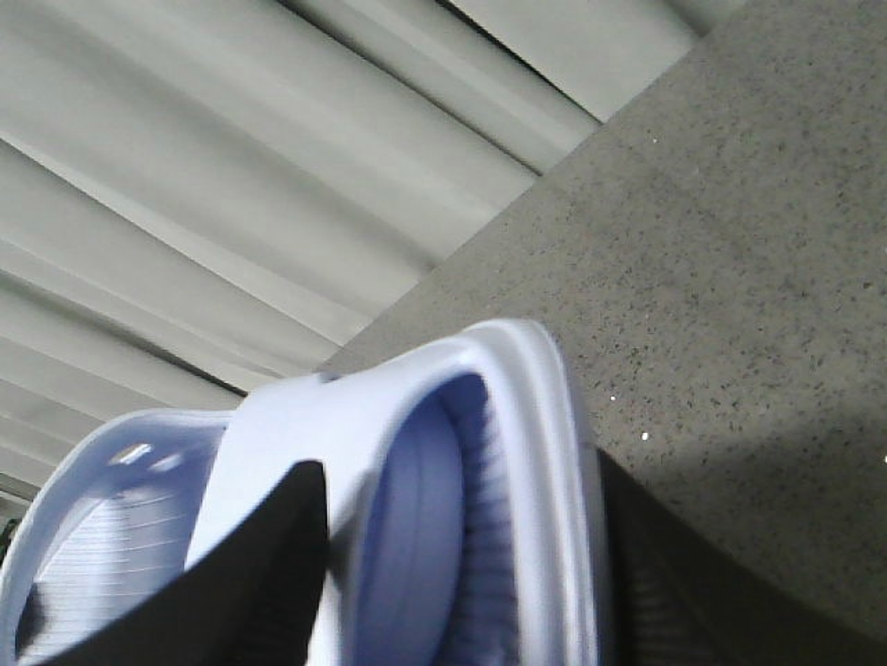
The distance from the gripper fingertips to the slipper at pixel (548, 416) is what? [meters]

0.023 m

